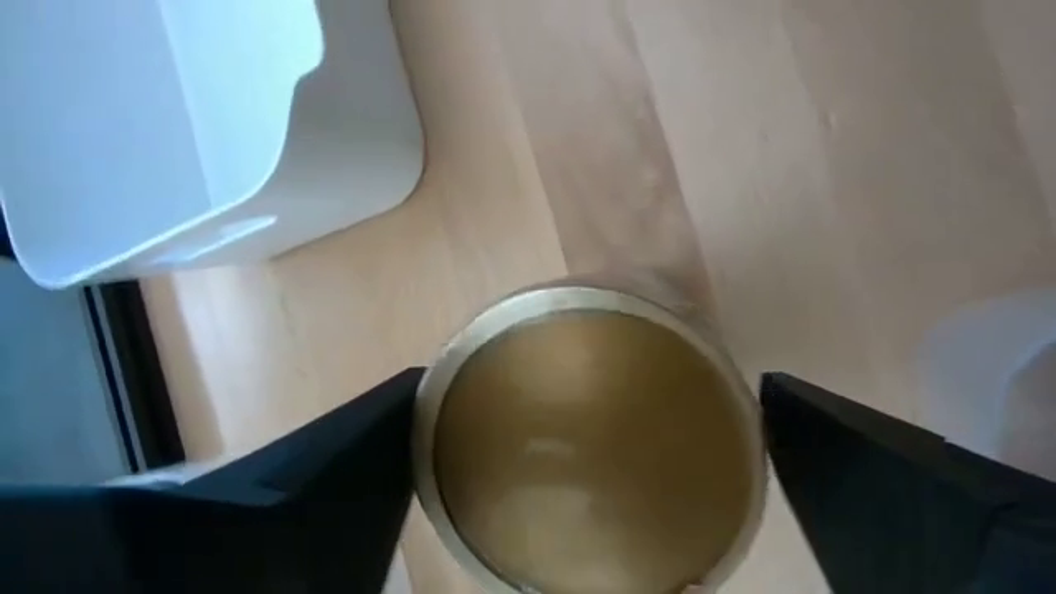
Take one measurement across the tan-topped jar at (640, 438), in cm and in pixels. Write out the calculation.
True size ≈ 5.7 cm
Endpoints: (414, 438), (763, 438)
Size in the image = 763 − 414 = 349 px
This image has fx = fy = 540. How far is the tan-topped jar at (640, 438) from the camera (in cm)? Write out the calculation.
Distance from the camera = focal length × true size / size in the image = 540 × 5.7 / 349 = 8.8 cm
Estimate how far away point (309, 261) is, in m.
0.242
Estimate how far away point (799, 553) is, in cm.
17.5
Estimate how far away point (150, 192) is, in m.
0.231
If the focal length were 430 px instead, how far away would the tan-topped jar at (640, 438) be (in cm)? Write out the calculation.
Distance from the camera = focal length × true size / size in the image = 430 × 5.7 / 349 = 7.0 cm
